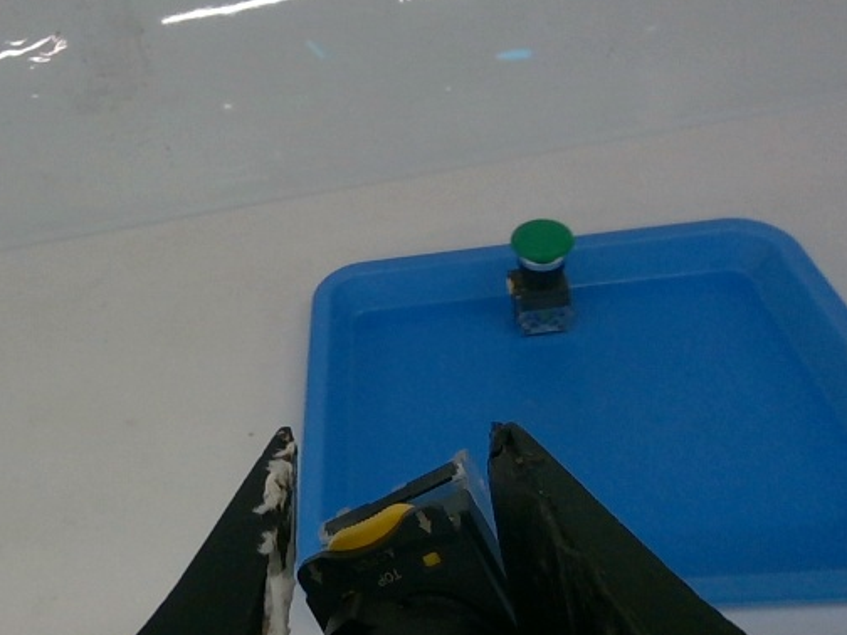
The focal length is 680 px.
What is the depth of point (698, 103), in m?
0.622
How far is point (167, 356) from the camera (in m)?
0.519
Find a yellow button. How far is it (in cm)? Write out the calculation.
Pixel: (362, 535)
Opposite edges: (329, 550), (410, 510)
Size in the image = √((410 - 329)² + (550 - 510)²) = 90 px
Real size ≈ 1.2 cm
Distance = focal length × real size / size in the image = 680 × 1.2 / 90 = 9.1 cm
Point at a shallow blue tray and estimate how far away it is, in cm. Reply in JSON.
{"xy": [698, 397], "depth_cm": 40.4}
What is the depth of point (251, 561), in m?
0.072
